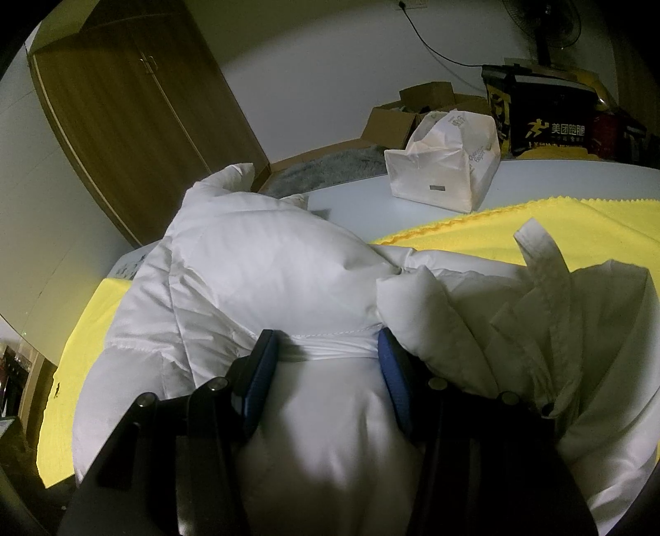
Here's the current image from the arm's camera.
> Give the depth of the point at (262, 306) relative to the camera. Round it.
13cm
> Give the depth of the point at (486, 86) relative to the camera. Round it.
94cm
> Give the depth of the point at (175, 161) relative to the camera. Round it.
98cm
